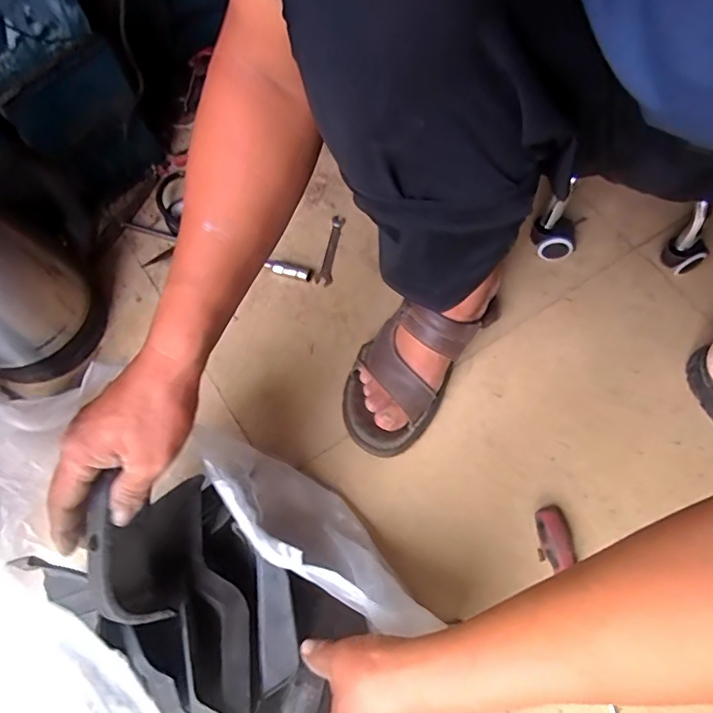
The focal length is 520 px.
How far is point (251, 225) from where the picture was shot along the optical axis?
1.335 feet

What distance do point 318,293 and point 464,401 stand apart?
0.248 meters

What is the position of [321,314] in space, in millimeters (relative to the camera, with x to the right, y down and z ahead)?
(-46, -56, 710)

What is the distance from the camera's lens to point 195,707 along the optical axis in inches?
15.96

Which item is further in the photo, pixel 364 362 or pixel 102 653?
pixel 364 362

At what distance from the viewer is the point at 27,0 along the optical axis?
600 millimetres

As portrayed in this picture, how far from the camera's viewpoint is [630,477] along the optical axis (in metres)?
0.611

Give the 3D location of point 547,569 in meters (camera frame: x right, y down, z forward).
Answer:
(0.214, 0.239, 0.565)

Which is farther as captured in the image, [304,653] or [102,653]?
[304,653]

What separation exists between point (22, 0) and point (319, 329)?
19.15 inches

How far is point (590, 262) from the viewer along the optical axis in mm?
740

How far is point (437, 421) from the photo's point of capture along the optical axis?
2.123 feet

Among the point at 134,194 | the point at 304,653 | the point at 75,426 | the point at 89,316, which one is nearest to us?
the point at 75,426

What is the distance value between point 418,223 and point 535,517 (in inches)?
14.89

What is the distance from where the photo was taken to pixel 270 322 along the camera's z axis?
704 millimetres

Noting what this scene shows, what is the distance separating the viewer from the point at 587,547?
1.837 ft

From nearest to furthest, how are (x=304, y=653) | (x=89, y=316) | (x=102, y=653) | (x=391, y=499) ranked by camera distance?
(x=102, y=653) → (x=304, y=653) → (x=391, y=499) → (x=89, y=316)

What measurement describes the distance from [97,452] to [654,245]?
778 mm

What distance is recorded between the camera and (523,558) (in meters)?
0.567

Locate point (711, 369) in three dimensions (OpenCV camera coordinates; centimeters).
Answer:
(43.1, 1.6, 61.1)

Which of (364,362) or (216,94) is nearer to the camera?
(216,94)

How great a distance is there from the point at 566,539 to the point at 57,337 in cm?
63.6

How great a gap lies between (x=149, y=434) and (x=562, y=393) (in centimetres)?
50.5
